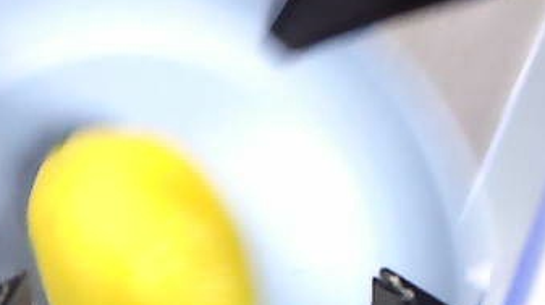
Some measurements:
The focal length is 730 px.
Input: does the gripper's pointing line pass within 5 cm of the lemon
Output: yes
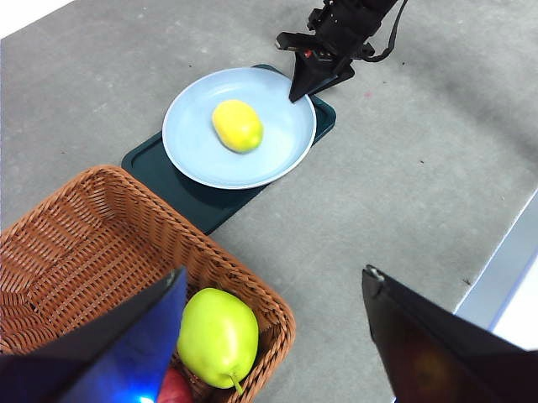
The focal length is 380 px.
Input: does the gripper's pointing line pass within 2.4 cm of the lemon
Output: no
